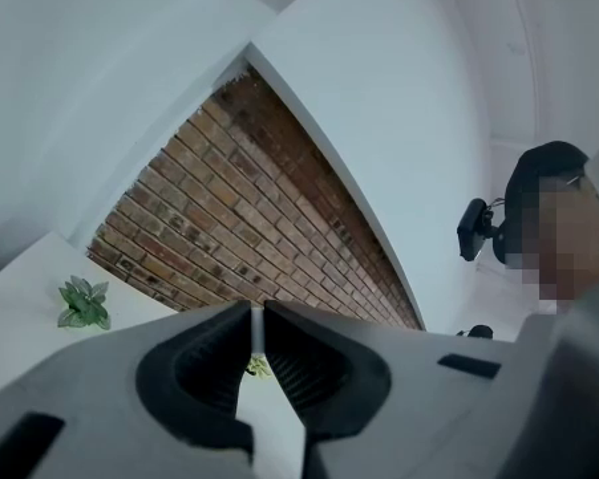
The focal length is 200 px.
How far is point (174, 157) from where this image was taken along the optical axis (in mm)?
471

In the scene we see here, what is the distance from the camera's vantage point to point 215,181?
56.7 cm

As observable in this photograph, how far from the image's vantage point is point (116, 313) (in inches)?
11.47

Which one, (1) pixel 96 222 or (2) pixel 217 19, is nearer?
(2) pixel 217 19

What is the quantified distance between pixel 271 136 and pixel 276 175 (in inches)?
5.50

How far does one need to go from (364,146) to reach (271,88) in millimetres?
369

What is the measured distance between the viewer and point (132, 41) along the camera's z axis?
6.63 inches

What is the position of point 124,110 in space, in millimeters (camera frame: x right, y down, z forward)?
(-319, -234, 232)

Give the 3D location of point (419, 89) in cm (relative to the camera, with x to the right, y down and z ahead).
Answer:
(54.7, -60.3, 68.1)

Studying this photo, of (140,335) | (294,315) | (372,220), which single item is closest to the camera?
(140,335)

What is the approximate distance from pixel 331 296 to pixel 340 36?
3.759 feet

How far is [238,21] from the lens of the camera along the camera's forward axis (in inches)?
10.34

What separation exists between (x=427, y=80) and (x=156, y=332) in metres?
1.17

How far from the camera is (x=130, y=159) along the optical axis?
320 mm

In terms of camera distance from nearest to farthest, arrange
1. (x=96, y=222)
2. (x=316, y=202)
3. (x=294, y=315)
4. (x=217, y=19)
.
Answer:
(x=294, y=315)
(x=217, y=19)
(x=96, y=222)
(x=316, y=202)

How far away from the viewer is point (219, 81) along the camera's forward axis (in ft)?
1.41

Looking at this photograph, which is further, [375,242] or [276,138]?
[375,242]

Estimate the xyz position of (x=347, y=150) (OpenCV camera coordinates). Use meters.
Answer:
(0.162, -0.279, 0.609)

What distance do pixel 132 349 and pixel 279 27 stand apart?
636 mm

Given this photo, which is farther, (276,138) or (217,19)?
(276,138)

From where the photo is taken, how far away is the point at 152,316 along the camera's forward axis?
37.7 cm

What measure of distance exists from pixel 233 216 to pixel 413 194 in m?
0.82

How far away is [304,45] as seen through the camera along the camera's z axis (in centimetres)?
39.2
